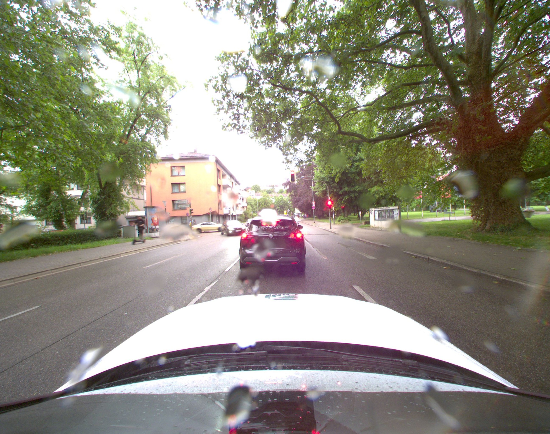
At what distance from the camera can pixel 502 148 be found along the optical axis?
8995 millimetres

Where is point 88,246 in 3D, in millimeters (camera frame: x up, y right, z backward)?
(-1831, -11493, -12400)

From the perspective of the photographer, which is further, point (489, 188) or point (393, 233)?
point (393, 233)

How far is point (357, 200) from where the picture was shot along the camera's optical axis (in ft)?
108

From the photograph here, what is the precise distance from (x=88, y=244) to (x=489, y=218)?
75.9 ft

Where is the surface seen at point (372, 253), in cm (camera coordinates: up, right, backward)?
(-150, 378, -827)

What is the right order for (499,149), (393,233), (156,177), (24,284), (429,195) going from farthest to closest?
(156,177), (429,195), (393,233), (499,149), (24,284)

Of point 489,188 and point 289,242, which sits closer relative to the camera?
point 289,242

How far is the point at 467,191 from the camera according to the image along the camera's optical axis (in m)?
9.52

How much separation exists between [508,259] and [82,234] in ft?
74.8

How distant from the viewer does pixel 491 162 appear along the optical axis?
30.1ft

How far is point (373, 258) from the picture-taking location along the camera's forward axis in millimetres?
7490

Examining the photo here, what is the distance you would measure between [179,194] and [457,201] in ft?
118

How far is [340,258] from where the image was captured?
295 inches

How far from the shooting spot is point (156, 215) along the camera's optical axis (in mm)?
21213

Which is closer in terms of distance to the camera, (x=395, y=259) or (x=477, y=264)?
(x=477, y=264)

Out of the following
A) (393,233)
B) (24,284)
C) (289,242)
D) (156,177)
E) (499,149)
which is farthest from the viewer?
(156,177)

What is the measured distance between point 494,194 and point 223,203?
36.4 metres

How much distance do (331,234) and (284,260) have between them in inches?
481

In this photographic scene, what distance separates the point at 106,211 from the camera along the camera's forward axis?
56.2 ft

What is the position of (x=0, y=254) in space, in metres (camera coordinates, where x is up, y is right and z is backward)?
(-1.69, -12.30, -9.08)

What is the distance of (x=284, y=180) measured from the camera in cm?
6498

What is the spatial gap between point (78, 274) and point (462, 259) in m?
12.0
